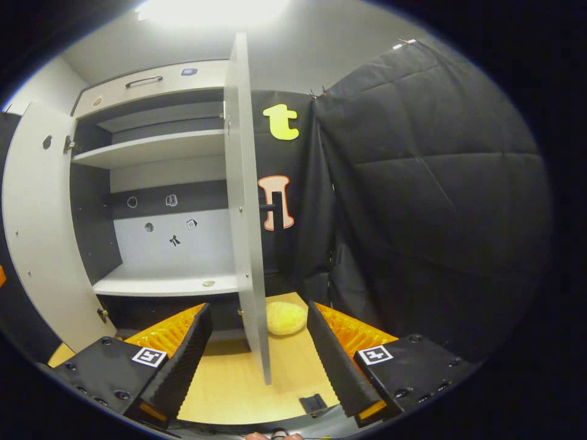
Q: What distance is the surface at (x=155, y=333) from the camera at, in centimeters? Tell me briefly.
A: Close to 7 centimeters.
Q: How far is the surface at (x=373, y=143) from where the picture was taken, in centimeters? Tell me briefly.
A: Approximately 67 centimeters.
Q: Depth ordering question: the surface at (x=160, y=106) in front of the surface at (x=302, y=85) relative to the camera?
A: yes
Q: Could you check which is nearer to the camera, the surface at (x=317, y=191) or the surface at (x=403, y=268)? Tell me briefly.
A: Should be the surface at (x=403, y=268).
Q: Checking: how far is the surface at (x=403, y=268) from the surface at (x=160, y=106), in centimeters? Tell me briefly.
A: They're about 110 centimeters apart.
